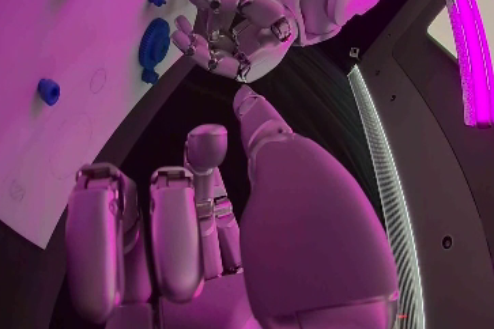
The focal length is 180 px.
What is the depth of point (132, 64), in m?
0.198
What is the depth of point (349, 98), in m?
2.197
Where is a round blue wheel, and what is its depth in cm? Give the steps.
Position in the image: (153, 46)
Opposite edges: (144, 66), (166, 21)
Span in the image = sqrt((166 - 144)^2 + (66 - 21)^2) = 50 px
Real span ≈ 6.0 cm
Depth = focal length * real span / span in the image = 180 * 6.0 / 50 = 21.6 cm
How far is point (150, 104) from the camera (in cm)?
32.9
